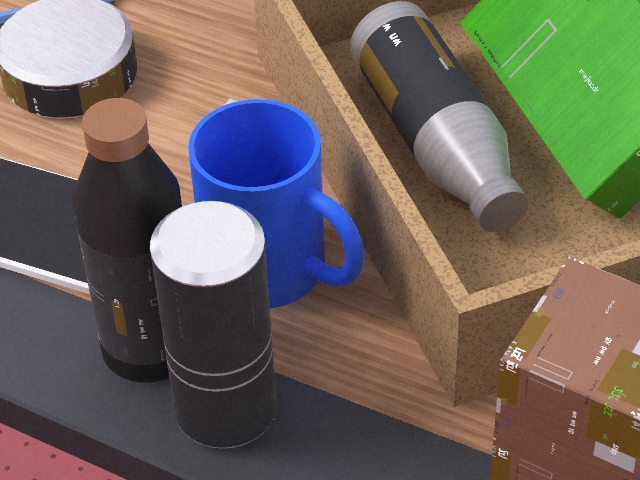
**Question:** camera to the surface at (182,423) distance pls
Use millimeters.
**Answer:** 832 millimeters

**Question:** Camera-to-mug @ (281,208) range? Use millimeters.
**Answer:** 845 millimeters

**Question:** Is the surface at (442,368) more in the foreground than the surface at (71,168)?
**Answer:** Yes

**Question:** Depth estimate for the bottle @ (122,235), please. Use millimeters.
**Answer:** 782 millimeters

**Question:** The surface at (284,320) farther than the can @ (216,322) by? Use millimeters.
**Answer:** 134 millimeters

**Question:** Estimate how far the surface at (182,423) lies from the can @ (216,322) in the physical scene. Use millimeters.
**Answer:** 95 millimeters

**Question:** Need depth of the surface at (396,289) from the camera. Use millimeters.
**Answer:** 890 millimeters

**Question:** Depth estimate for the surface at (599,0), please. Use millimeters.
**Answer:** 944 millimeters

